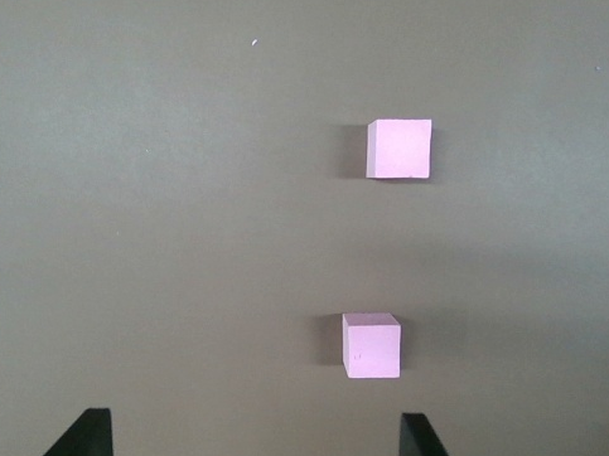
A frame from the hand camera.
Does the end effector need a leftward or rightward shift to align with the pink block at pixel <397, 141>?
right
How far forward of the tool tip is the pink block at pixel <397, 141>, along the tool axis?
15.0 inches
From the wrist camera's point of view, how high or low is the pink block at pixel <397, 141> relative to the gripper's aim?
6.0 inches up
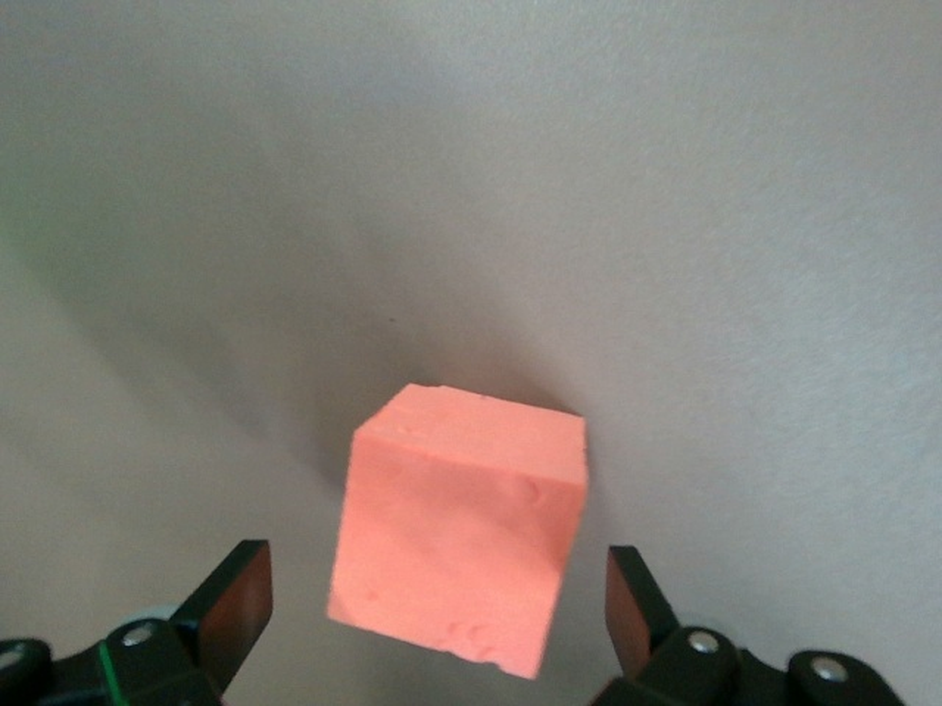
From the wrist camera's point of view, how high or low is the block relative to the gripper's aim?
1.1 inches up
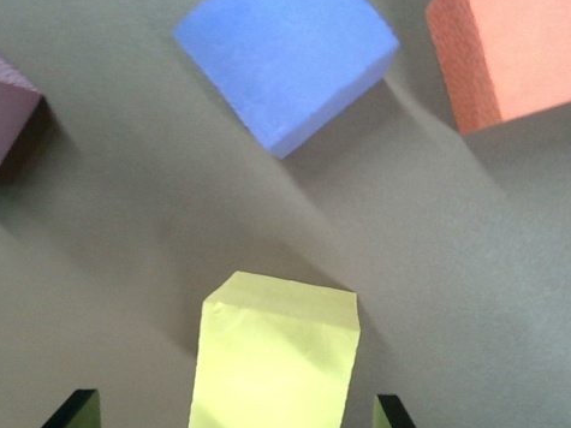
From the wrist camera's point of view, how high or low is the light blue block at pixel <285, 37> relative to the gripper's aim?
5.3 inches up
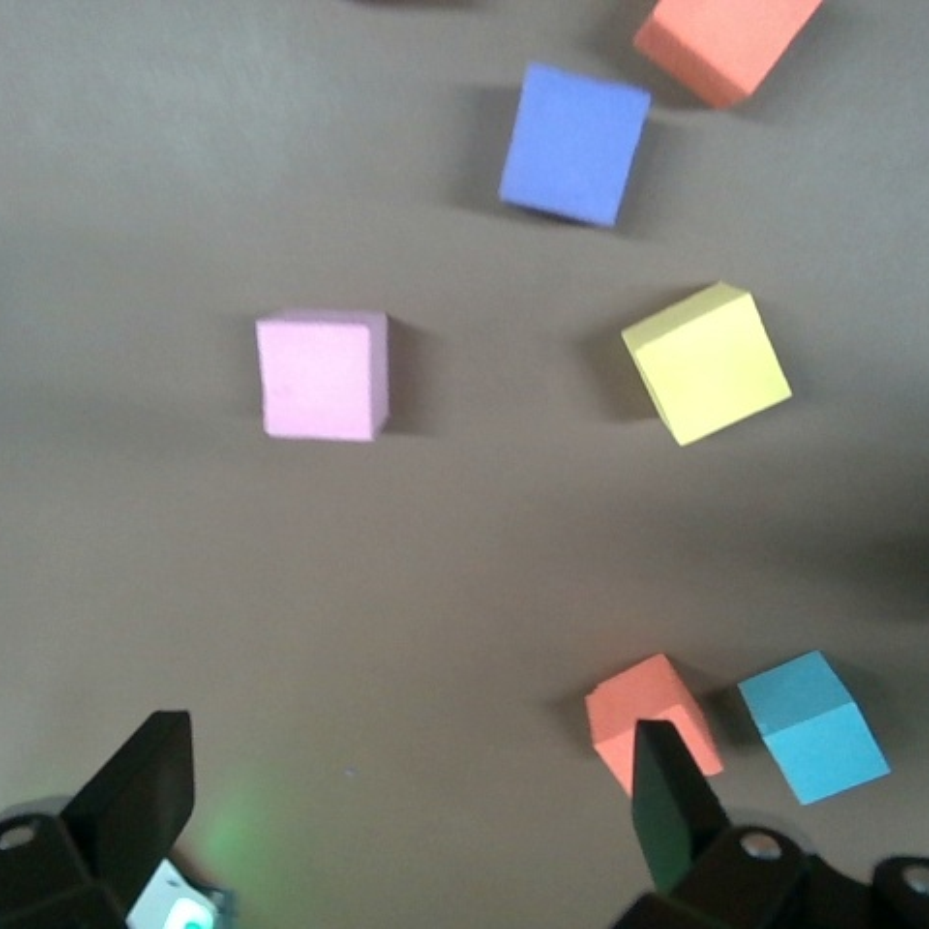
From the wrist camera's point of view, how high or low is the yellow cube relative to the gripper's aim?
4.0 inches up
